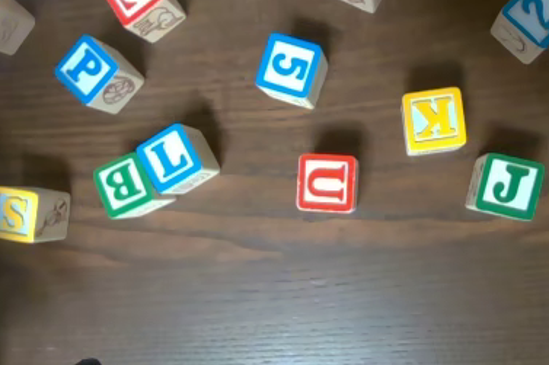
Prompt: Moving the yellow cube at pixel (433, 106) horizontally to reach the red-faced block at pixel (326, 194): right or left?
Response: left

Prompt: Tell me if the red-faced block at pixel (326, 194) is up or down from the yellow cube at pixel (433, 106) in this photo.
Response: down

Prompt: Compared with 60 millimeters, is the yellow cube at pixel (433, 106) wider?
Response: nope

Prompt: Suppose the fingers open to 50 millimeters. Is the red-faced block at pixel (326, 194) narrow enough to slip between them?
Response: yep

